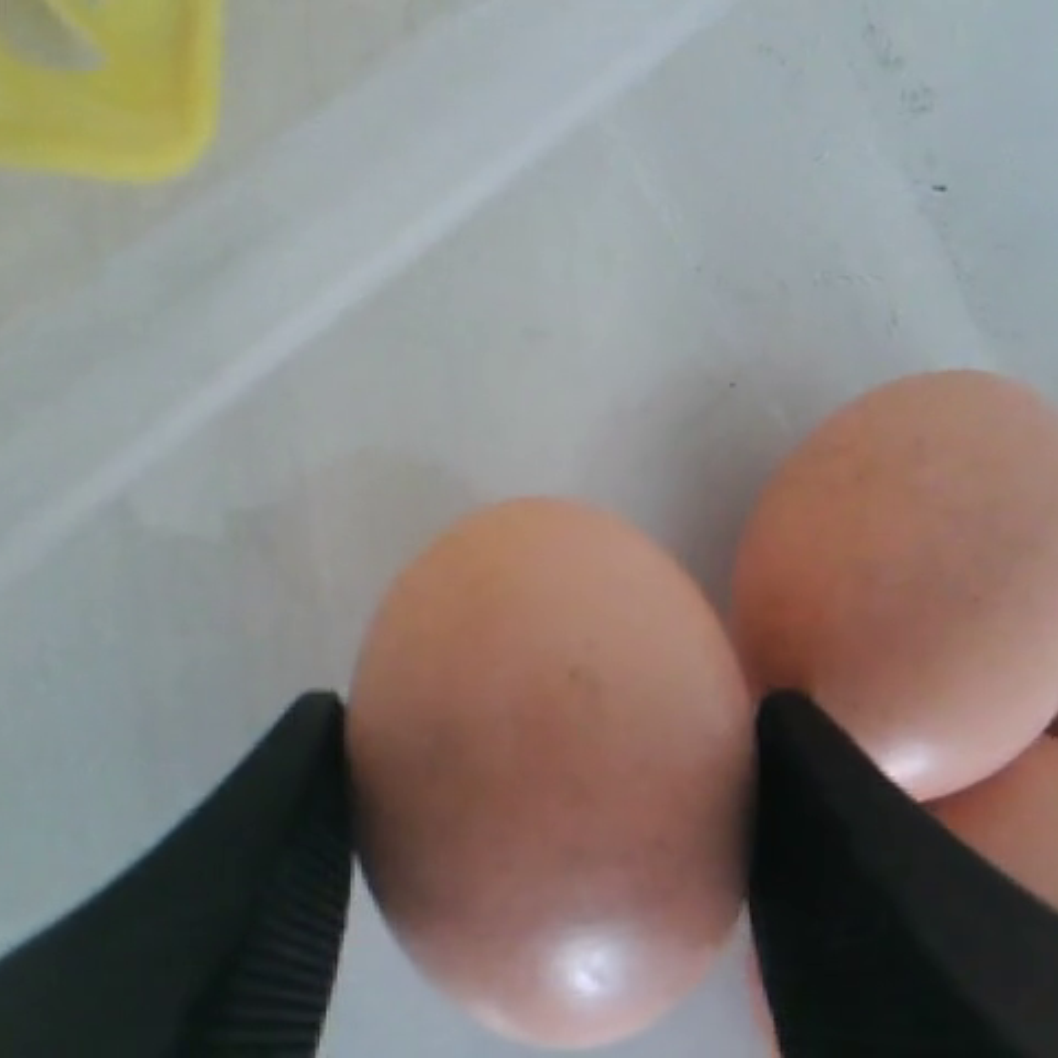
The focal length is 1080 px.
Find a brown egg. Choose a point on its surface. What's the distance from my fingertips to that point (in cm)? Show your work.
Where the fingertips would meet: at (552, 773), depth ≈ 12.0 cm
Brown egg: at (552, 710), depth ≈ 9.7 cm
Ahead = object depth - fingertip depth = 9.7 - 12.0 = -2.3 cm
Right of the fingertips ≈ 0.0 cm
Down from the fingertips ≈ -1.2 cm
Total distance = sqrt(ahead^2 + right^2 + down^2) = sqrt((-2.3)^2 + 0.0^2 + (-1.2)^2) = 2.6 cm
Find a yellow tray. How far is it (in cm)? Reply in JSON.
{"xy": [102, 89], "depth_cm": 12.1}
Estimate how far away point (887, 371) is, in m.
0.170
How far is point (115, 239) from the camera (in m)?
0.118
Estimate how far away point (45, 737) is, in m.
0.119
